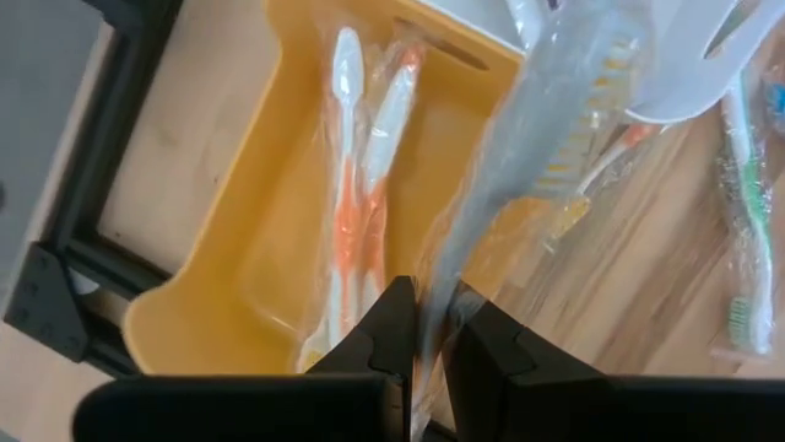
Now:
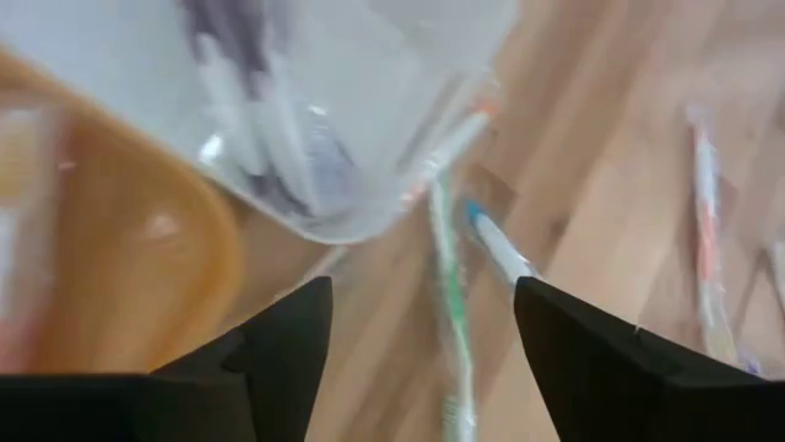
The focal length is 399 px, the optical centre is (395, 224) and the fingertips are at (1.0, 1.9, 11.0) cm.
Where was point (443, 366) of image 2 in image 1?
[731, 267]
